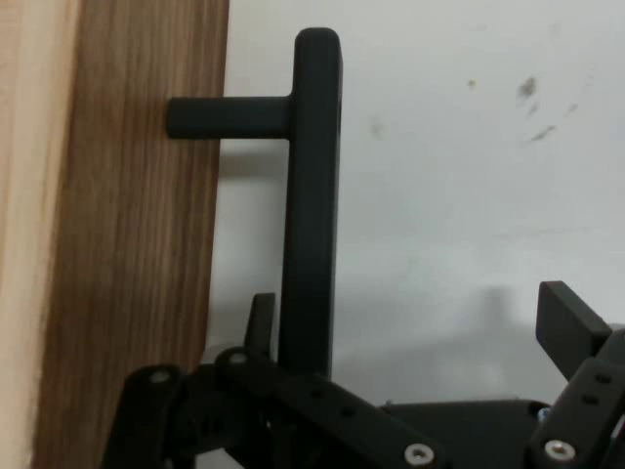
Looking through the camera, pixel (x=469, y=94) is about 242 mm away.
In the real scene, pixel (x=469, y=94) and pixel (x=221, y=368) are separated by 164 mm, point to point.
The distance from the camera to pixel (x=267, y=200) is 249 mm.
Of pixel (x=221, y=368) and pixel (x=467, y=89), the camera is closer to pixel (x=221, y=368).
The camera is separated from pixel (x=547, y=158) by 232 mm.
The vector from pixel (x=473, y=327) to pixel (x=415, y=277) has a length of 28 mm.
